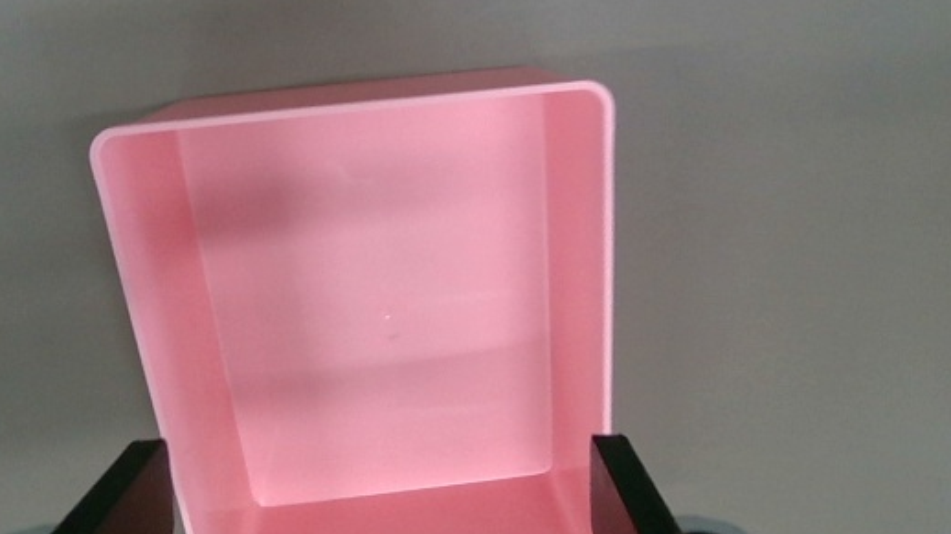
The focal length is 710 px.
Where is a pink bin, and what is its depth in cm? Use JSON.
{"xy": [390, 318], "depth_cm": 46.8}
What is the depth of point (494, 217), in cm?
44.8
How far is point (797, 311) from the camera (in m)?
0.488
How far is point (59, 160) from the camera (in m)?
0.416
